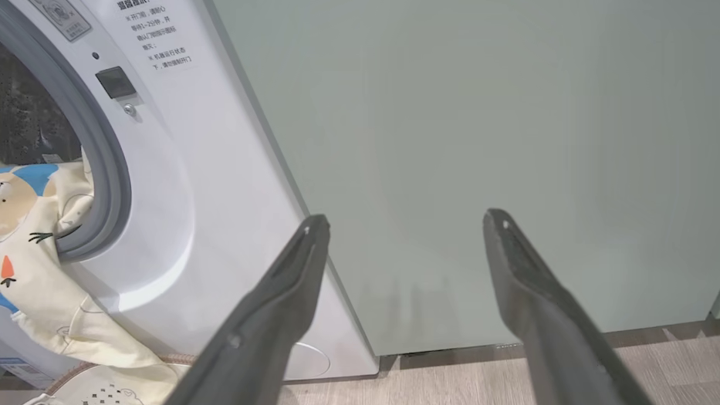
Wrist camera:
For my depth test, please say which of the surface at (551, 232) and the surface at (492, 322) is the farther object.
=> The surface at (492, 322)
Tell me if the surface at (504, 47) is farther away than the surface at (393, 392).
=> No
Could you estimate how far the surface at (316, 102) is from the camera?
=> 275 millimeters
